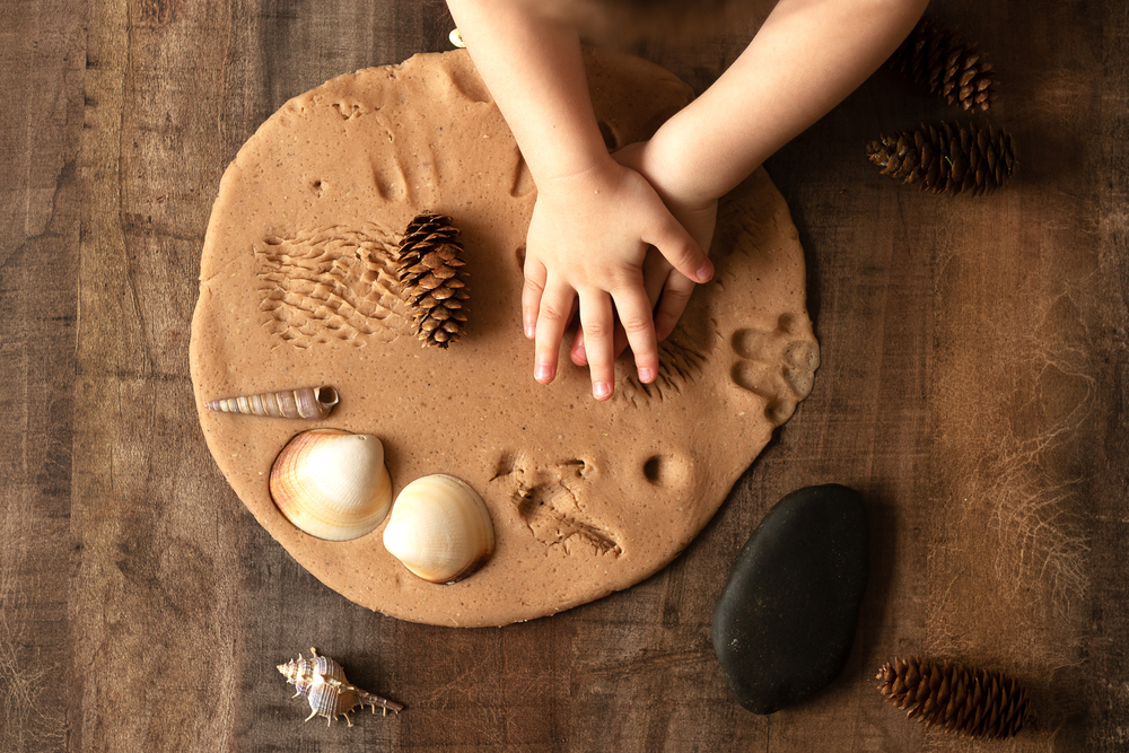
Q1. teleop here, will the dark oval rock at 793,600 fit between the pads at 10 cm open? (yes/no)
A1. yes

Q2. What is the real-world size of the small pine cone at 955,697 at its longest (centimetres)? No need to be exact. Number only.
A2. 8

Q3. What would you say the width of the small pine cone at 955,697 is (centimetres)? No need to be exact. Number only.
A3. 3

